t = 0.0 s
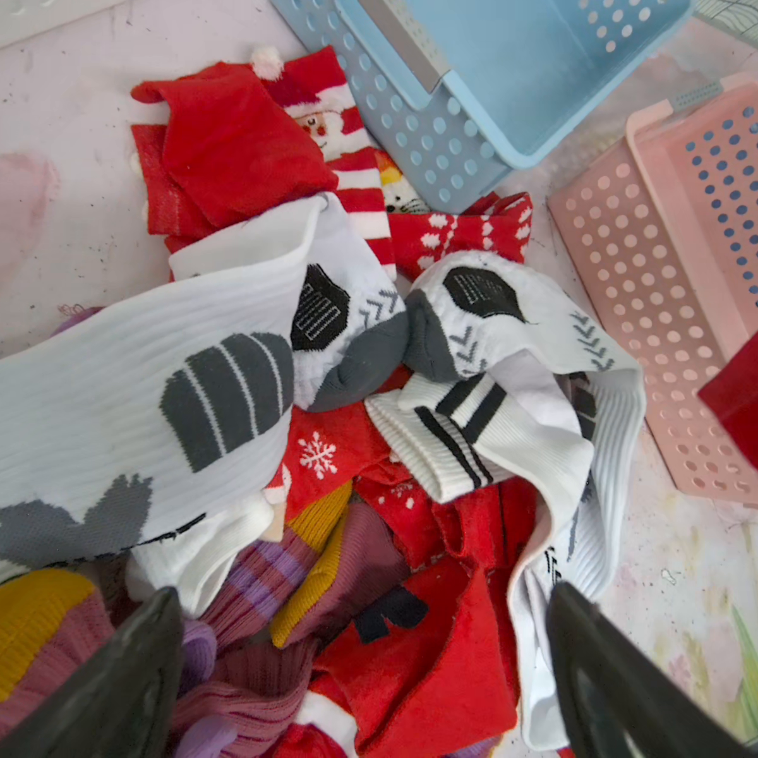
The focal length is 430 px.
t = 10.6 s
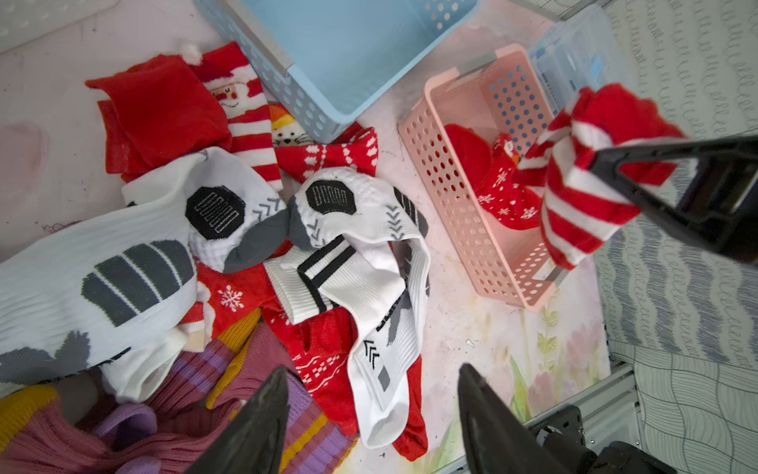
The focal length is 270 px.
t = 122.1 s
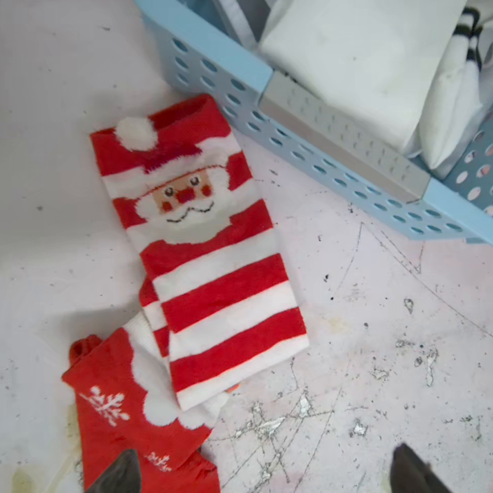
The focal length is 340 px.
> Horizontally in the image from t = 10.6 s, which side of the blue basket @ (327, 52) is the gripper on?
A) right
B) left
A
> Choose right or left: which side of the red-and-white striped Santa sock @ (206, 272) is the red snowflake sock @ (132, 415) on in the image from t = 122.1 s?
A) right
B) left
B
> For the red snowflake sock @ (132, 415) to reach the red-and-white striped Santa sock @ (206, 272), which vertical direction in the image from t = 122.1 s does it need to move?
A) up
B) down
A
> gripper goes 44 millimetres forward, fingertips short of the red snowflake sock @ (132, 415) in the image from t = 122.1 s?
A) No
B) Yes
B
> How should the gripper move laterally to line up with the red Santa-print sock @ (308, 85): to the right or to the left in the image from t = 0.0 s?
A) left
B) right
A
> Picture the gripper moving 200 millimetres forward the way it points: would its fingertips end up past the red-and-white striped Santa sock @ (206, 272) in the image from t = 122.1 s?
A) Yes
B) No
A
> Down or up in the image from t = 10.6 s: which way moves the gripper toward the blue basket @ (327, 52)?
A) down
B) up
B
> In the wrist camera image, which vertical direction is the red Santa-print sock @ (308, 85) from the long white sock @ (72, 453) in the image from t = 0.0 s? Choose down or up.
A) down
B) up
B
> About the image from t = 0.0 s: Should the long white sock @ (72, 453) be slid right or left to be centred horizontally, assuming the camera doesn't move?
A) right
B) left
A
